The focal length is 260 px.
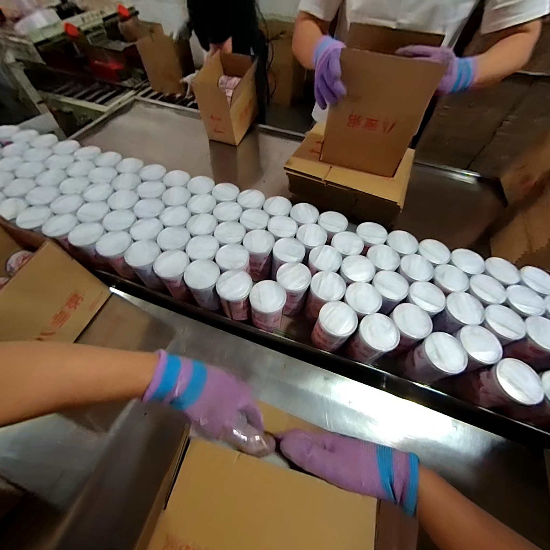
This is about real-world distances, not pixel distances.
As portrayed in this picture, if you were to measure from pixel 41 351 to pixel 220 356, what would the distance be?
1.143 feet

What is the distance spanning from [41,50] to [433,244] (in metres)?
1.750

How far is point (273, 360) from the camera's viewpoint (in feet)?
1.744

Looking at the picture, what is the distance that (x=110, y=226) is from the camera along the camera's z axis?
52.4cm

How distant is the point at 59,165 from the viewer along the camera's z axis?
61.4 cm

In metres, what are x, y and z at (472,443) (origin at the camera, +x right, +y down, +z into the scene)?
(0.347, 0.296, 0.450)

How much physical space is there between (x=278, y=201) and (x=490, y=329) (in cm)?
46.9

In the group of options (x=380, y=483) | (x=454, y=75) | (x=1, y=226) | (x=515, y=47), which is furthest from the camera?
(x=515, y=47)

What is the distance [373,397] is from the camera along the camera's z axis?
497 mm

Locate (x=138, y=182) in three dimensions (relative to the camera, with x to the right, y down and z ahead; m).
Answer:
(-0.322, -0.219, 0.605)

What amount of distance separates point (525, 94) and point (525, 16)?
2.978 feet

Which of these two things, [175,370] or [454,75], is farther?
[454,75]

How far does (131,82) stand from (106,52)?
14.3cm

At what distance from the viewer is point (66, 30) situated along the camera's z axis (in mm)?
1170

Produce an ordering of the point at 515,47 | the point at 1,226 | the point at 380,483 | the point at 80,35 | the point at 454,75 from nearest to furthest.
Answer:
the point at 380,483, the point at 1,226, the point at 454,75, the point at 515,47, the point at 80,35

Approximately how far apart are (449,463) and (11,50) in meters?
2.095

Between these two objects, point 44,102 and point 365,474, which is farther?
point 44,102

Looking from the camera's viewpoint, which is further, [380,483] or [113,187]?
[113,187]

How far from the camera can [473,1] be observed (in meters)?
0.557

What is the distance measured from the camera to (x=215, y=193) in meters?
0.597

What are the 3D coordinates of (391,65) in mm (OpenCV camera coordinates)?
(220, -397, 485)

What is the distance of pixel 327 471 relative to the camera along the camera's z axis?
248 millimetres

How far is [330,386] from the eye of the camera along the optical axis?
50.5cm
